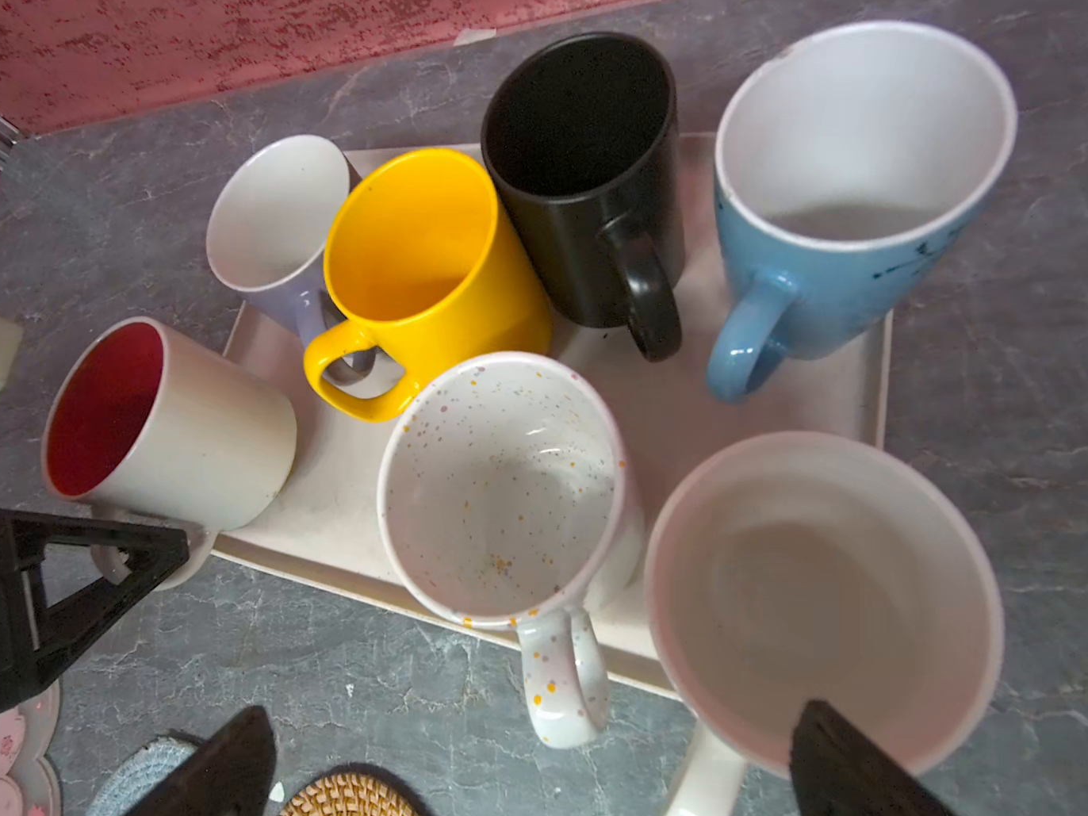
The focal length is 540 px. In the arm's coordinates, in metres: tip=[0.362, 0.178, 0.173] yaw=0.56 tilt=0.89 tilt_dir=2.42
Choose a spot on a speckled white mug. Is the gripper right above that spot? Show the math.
Speckled white mug: at (499, 484)
Where the gripper would land: (634, 690)
Error right in the picture: about -0.060 m
Error up in the picture: about 0.087 m
Picture right, in the arm's axes = (cos(yaw), sin(yaw)) = (cos(0.56), sin(0.56)) = (0.847, 0.531)
Picture up, in the arm's axes = (-sin(yaw), cos(yaw)) = (-0.531, 0.847)
Move = error right * picture right + error up * picture up = -0.060 * (0.847, 0.531) + 0.087 * (-0.531, 0.847) = (-0.097, 0.042) m
Target = tip + move = (0.362, 0.178) + (-0.097, 0.042) = (0.265, 0.220) m
Distance to move = sqrt((-0.097)^2 + 0.042^2) = 0.106 m
Lined up (within 0.02 m)? 0.106 >= 0.02, so no
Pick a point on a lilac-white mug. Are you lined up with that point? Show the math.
Lilac-white mug: at (275, 212)
Where the gripper would land: (634, 690)
Error right in the picture: about -0.176 m
Error up in the picture: about 0.233 m
Picture right, in the arm's axes = (cos(yaw), sin(yaw)) = (cos(0.56), sin(0.56)) = (0.847, 0.531)
Picture up, in the arm's axes = (-sin(yaw), cos(yaw)) = (-0.531, 0.847)
Move = error right * picture right + error up * picture up = -0.176 * (0.847, 0.531) + 0.233 * (-0.531, 0.847) = (-0.273, 0.104) m
Target = tip + move = (0.362, 0.178) + (-0.273, 0.104) = (0.089, 0.282) m
Distance to move = sqrt((-0.273)^2 + 0.104^2) = 0.292 m
Lined up (within 0.02 m)? 0.292 >= 0.02, so no
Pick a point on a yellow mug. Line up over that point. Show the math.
Yellow mug: at (424, 270)
Where the gripper would land: (634, 690)
Error right in the picture: about -0.087 m
Error up in the picture: about 0.185 m
Picture right, in the arm's axes = (cos(yaw), sin(yaw)) = (cos(0.56), sin(0.56)) = (0.847, 0.531)
Picture up, in the arm's axes = (-sin(yaw), cos(yaw)) = (-0.531, 0.847)
Move = error right * picture right + error up * picture up = -0.087 * (0.847, 0.531) + 0.185 * (-0.531, 0.847) = (-0.172, 0.110) m
Target = tip + move = (0.362, 0.178) + (-0.172, 0.110) = (0.190, 0.288) m
Distance to move = sqrt((-0.172)^2 + 0.110^2) = 0.204 m
Lined up already (within 0.02 m)? 0.204 >= 0.02, so no
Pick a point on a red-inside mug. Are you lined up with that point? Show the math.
Red-inside mug: at (203, 443)
Where the gripper would land: (634, 690)
Error right in the picture: about -0.183 m
Error up in the picture: about 0.099 m
Picture right, in the arm's axes = (cos(yaw), sin(yaw)) = (cos(0.56), sin(0.56)) = (0.847, 0.531)
Picture up, in the arm's axes = (-sin(yaw), cos(yaw)) = (-0.531, 0.847)
Move = error right * picture right + error up * picture up = -0.183 * (0.847, 0.531) + 0.099 * (-0.531, 0.847) = (-0.208, -0.013) m
Target = tip + move = (0.362, 0.178) + (-0.208, -0.013) = (0.154, 0.165) m
Distance to move = sqrt((-0.208)^2 + (-0.013)^2) = 0.208 m
Lined up (within 0.02 m)? 0.208 >= 0.02, so no
